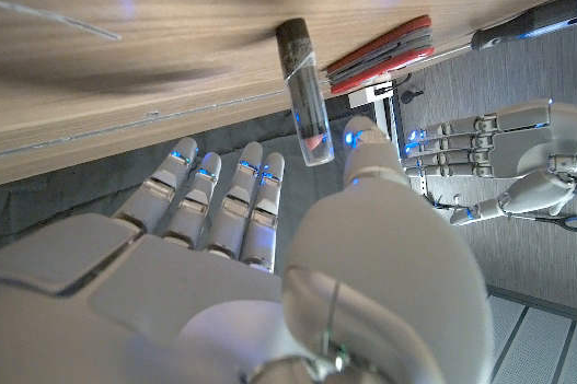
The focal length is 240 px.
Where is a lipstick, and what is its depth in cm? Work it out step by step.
Location: (307, 91)
Edge pixels: (290, 95), (320, 88)
Size in the image = √((320 - 290)² + (95 - 88)²) = 31 px
Actual size ≈ 1.8 cm
Depth = focal length · actual size / size in the image = 240 · 1.8 / 31 = 13.9 cm
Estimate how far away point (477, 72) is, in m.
1.467
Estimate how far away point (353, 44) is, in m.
0.223
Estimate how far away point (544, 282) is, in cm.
154.7
